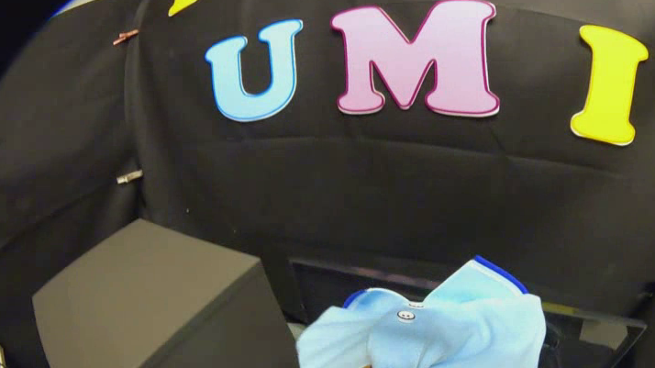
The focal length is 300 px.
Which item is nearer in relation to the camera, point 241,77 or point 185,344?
point 185,344

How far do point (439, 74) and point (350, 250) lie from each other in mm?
563

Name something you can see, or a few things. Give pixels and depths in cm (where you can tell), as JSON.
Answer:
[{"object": "light blue buttoned shirt", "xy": [442, 335]}, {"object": "washing machine", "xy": [589, 340]}, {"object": "grey box", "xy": [159, 331], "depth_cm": 23.1}]

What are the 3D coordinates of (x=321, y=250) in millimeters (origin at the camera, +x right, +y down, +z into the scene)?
(-21, 219, 863)

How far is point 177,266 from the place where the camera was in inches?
13.45

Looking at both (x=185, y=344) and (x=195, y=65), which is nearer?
(x=185, y=344)

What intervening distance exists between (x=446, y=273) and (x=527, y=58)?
0.620m

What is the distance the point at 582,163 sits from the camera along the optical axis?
0.449 m

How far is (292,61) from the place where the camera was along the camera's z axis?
2.278ft

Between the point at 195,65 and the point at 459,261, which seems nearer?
the point at 459,261

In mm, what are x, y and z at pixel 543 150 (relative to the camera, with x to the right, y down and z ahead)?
(418, -102, 489)

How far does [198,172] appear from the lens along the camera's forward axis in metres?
1.007

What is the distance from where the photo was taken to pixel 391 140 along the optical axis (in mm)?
651

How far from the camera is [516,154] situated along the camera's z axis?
0.522 meters

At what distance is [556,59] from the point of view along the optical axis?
0.414 meters

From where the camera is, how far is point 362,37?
1.953 feet

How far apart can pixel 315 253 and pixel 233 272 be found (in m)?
0.581

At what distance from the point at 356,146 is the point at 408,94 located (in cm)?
18.3
